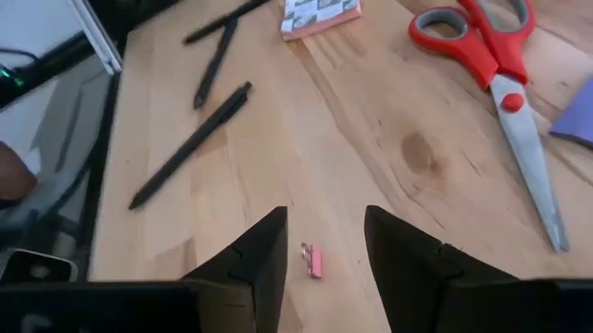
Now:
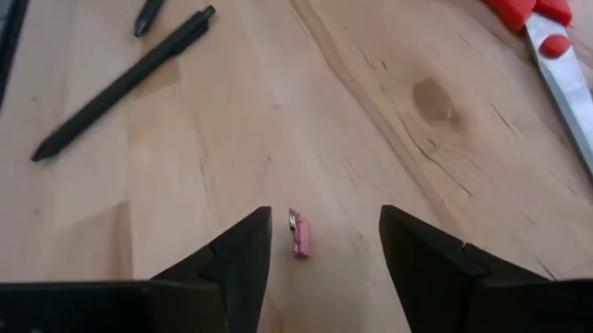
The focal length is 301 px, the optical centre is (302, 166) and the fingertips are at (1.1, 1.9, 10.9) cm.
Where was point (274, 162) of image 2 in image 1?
[296, 206]
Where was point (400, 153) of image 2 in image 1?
[391, 196]
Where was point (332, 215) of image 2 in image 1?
[337, 245]
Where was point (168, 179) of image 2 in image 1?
[220, 221]
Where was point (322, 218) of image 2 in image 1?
[330, 248]
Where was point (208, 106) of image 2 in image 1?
[248, 163]
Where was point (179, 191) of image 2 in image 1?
[228, 230]
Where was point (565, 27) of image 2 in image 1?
[524, 84]
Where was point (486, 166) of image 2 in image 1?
[457, 205]
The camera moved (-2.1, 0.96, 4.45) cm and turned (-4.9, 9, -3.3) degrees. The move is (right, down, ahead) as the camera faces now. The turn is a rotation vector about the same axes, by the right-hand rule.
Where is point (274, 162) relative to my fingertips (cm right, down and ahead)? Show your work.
Match in image 1: (296, 206)
Lens distortion: small
With the camera's turn undone = (296, 206) rotated by (4.9, -9, 3.3) degrees = (247, 179)
Parallax in x = 247 − 274 = -27 px
Pixels from centre = 247 − 302 = -55 px
Depth = (focal length × move right − pixels from centre × move ahead) / parallax = (301 × (-2.1) − (-55) × 4.45) / (-27) = (-632.1 − (-244.75)) / (-27) = -387.35 / (-27) = 14.3 cm
Right of the camera = (x − centre x) × depth / focal length = (274 − 302) × 14.3 / 301 = -1.3 cm
Down from the camera = (y − centre y) × depth / focal length = (162 − 166) × 14.3 / 301 = -0.2 cm
From the fingertips = (right, down, depth) − fingertips = (-1.3, -0.2, 14.3) − (1.1, 1.9, 10.9) = (-2.4, -2.1, 3.4) cm
Between the fingers? no
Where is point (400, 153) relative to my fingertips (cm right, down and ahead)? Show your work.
Match in image 1: (391, 196)
Lens distortion: small
With the camera's turn undone = (391, 196) rotated by (4.9, -9, 3.3) degrees = (340, 173)
Parallax in x = 340 − 400 = -60 px
Pixels from centre = 340 − 302 = 38 px
Depth = (focal length × move right − pixels from centre × move ahead) / parallax = (301 × (-2.1) − 38 × 4.45) / (-60) = (-632.1 − 169.1) / (-60) = -801.2 / (-60) = 13.4 cm
Right of the camera = (x − centre x) × depth / focal length = (400 − 302) × 13.4 / 301 = 4.4 cm
Down from the camera = (y − centre y) × depth / focal length = (153 − 166) × 13.4 / 301 = -0.6 cm
From the fingertips = (right, down, depth) − fingertips = (4.4, -0.6, 13.4) − (1.1, 1.9, 10.9) = (3.3, -2.5, 2.5) cm
Between the fingers? no
